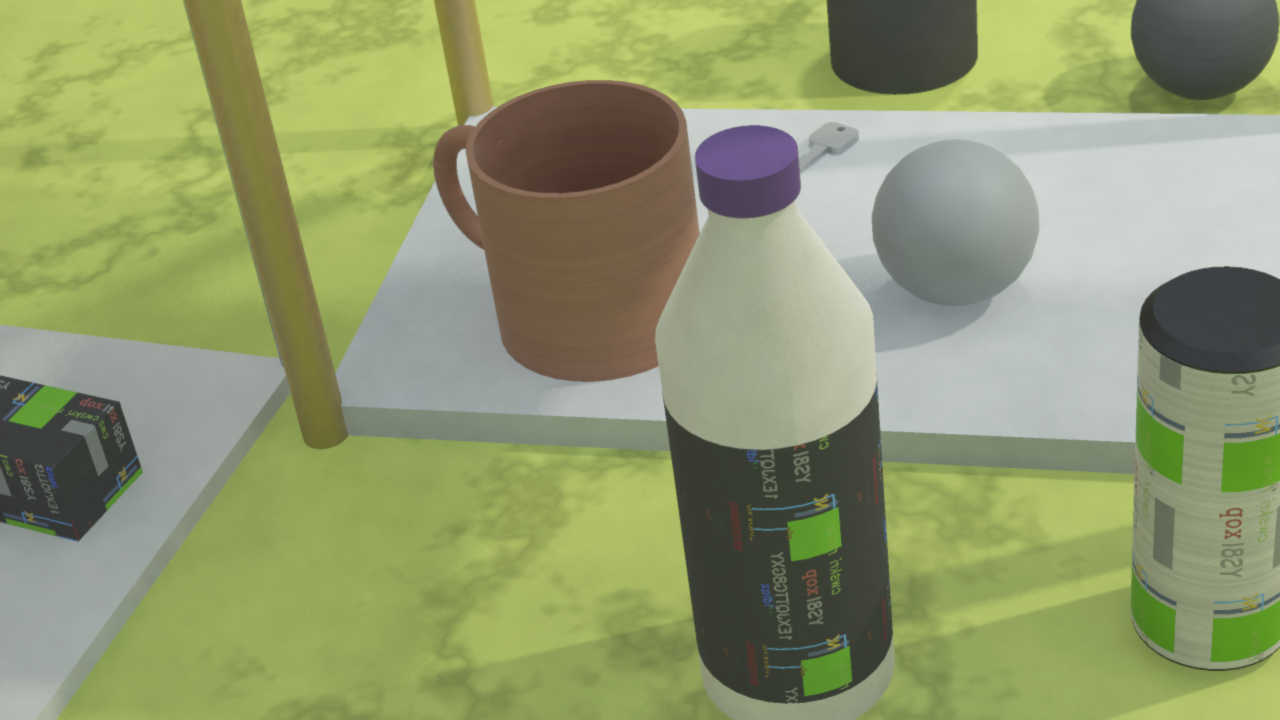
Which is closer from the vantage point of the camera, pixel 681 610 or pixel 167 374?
pixel 681 610

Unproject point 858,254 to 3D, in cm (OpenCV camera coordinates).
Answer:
(9.3, -4.5, 91.4)

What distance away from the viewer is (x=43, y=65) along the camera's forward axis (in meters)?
1.17

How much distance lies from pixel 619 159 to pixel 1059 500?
235mm

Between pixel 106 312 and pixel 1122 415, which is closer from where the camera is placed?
pixel 1122 415

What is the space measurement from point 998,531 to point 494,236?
22.5cm

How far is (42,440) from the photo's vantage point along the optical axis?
0.82 m

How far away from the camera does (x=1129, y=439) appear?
799mm

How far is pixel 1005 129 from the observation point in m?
0.98

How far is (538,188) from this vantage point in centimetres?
90.1

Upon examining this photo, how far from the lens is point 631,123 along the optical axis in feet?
2.90

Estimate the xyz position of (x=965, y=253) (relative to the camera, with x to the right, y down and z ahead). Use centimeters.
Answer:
(12.6, -4.1, 83.5)

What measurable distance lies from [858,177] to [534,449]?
20.9 centimetres

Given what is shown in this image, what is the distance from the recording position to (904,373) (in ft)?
2.77

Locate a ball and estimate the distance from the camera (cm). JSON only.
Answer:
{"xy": [955, 222], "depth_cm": 83.2}

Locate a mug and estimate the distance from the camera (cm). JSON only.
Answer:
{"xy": [584, 246], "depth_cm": 82.5}

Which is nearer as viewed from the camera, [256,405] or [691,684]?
[691,684]

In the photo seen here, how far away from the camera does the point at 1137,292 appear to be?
870mm

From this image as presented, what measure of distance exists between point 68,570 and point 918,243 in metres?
0.35
